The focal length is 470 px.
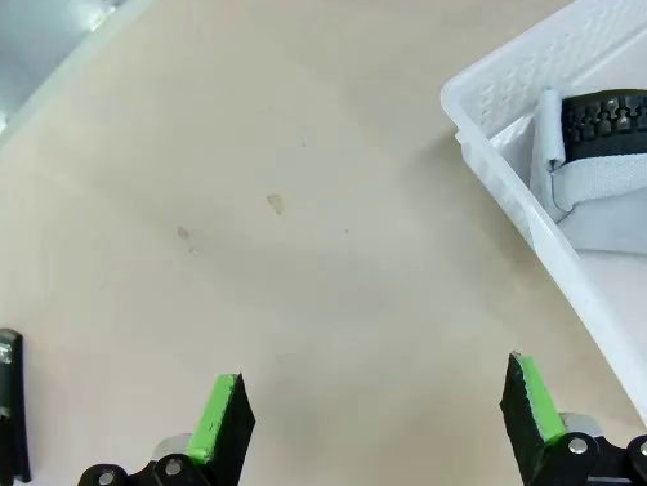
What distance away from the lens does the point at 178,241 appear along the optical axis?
272mm

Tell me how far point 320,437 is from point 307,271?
0.301 ft

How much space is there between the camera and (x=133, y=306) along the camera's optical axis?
0.899 feet

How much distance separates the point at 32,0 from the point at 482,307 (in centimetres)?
203.9

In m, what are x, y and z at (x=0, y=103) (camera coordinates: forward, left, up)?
(1.542, 1.330, 0.563)

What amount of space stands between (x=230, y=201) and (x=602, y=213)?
7.86 inches

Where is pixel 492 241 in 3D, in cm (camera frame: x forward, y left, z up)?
(23.3, -8.8, 0.1)

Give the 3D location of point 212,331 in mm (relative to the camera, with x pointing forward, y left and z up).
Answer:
(261, 64, -51)

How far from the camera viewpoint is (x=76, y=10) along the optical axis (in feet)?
4.816

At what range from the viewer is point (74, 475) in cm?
27.3

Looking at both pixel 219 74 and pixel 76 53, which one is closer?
pixel 219 74

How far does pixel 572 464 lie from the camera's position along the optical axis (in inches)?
3.12

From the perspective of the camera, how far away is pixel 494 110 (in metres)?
0.204

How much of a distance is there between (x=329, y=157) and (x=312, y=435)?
0.503 ft

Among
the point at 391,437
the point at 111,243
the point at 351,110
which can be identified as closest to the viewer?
the point at 391,437

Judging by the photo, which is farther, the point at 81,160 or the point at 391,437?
the point at 81,160

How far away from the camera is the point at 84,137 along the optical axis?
30.1 centimetres

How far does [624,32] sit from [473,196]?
138 millimetres

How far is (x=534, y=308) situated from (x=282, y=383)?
0.459 ft

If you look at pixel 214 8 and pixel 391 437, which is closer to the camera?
pixel 391 437

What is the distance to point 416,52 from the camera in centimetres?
25.4

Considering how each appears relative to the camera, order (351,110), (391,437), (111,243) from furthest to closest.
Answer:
(111,243) → (351,110) → (391,437)

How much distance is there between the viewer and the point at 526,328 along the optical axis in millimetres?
224
